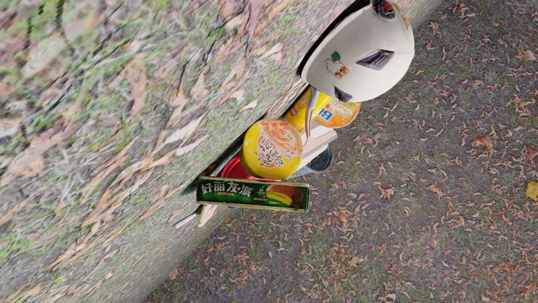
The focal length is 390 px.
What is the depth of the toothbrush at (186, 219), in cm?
118.4
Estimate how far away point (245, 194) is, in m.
0.83
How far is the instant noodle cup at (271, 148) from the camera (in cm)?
88.7
